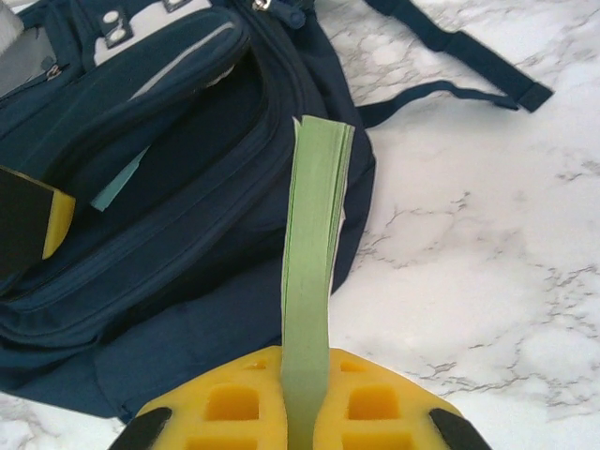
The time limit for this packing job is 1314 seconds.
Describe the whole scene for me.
A dark blue backpack lies on a white marble-patterned surface with one of its compartments open. In the foreground, yellow gripper fingers hold a flat, pale green strip that looks like layered paper or card. A strap from the bag stretches out across the surface at the top right.
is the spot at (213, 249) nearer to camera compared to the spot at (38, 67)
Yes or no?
Yes
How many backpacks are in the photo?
There is one backpack in the photo.
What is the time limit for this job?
The time limit for this job is 1314 seconds.
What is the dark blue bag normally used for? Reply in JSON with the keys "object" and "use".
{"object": "backpack", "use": "carrying belongings on the back"}
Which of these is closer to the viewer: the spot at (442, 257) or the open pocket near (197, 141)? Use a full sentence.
Looking at the spot at (442, 257) and the open pocket near (197, 141), the camera sits closer to the open pocket near (197, 141).
